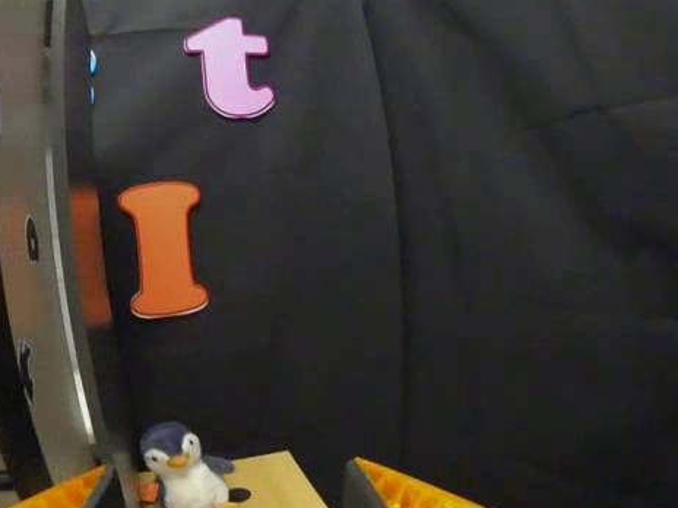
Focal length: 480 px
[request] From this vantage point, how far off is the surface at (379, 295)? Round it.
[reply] 112cm
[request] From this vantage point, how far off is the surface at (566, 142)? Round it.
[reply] 73cm
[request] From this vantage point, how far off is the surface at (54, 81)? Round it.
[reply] 37cm
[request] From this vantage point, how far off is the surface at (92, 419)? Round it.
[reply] 41cm
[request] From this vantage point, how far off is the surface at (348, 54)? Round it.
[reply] 104cm
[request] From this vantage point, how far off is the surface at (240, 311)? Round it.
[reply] 99cm
